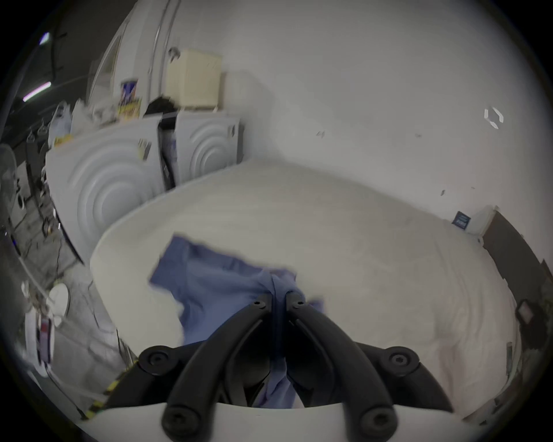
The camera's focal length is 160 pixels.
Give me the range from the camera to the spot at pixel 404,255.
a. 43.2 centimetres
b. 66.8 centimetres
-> a
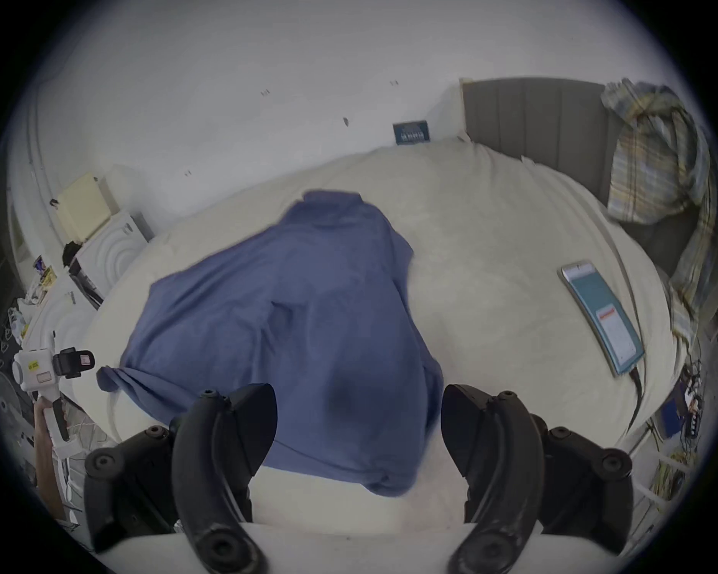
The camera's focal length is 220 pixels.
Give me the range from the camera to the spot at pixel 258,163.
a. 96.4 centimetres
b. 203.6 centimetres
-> a
